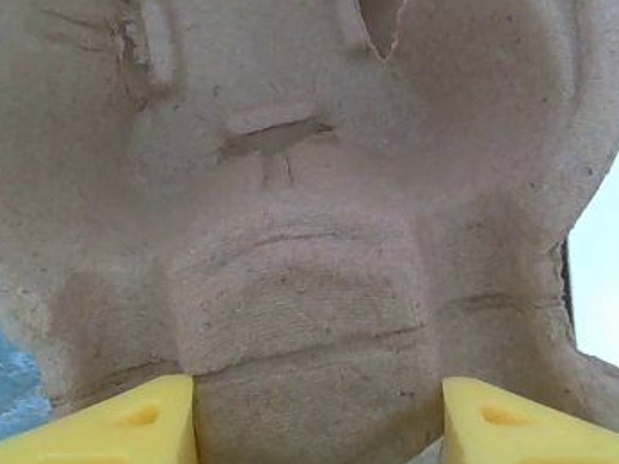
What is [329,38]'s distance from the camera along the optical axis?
0.419ft

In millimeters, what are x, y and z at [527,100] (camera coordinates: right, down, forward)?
(30, -18, 96)

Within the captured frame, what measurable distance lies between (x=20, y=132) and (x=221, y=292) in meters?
0.04

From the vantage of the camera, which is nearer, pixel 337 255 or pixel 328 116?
pixel 337 255

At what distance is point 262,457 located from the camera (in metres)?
0.09

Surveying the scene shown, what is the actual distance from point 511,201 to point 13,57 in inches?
2.92

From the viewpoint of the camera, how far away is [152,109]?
0.13 meters

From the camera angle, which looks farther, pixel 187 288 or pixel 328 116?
pixel 328 116

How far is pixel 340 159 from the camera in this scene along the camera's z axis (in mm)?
113

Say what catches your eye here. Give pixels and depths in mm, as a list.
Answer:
- pulp carrier (228,48): 129 mm

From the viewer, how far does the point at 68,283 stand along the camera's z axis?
0.10 meters

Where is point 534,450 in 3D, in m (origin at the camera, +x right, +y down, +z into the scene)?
(0.023, 0.022, 0.074)

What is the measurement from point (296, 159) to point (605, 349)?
149mm

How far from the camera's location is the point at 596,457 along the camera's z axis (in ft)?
0.24

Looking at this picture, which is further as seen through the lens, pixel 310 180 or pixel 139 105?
pixel 139 105

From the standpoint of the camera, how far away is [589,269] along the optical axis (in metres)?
0.22

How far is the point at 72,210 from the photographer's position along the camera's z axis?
105mm
